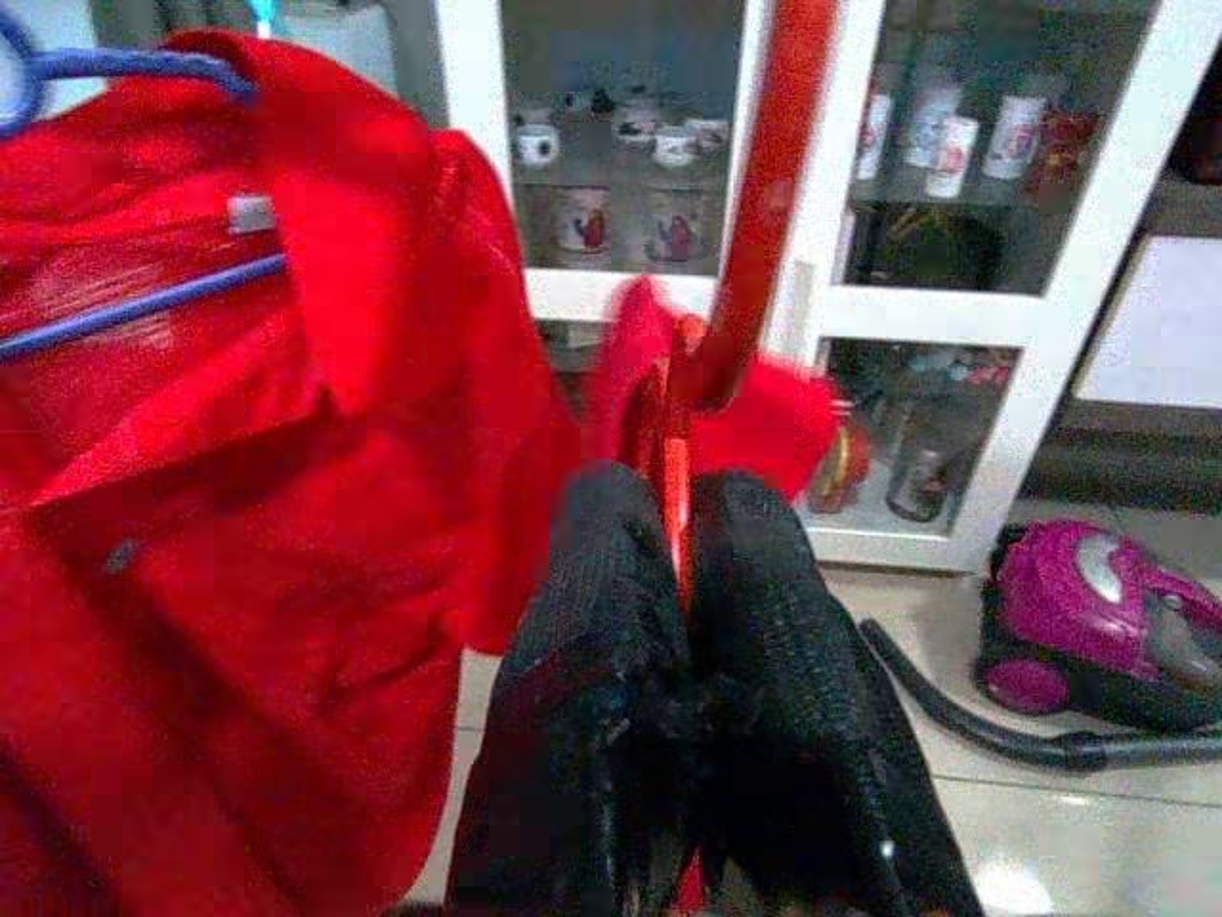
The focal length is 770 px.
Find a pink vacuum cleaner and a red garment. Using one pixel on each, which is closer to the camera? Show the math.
Pink vacuum cleaner: at (1096, 629), depth ≈ 84.0 cm
Red garment: at (277, 488), depth ≈ 33.3 cm
Comparison: 33.3 < 84.0
Closer: red garment
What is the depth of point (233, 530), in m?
0.327
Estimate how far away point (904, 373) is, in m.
0.918
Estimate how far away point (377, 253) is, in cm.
27.9
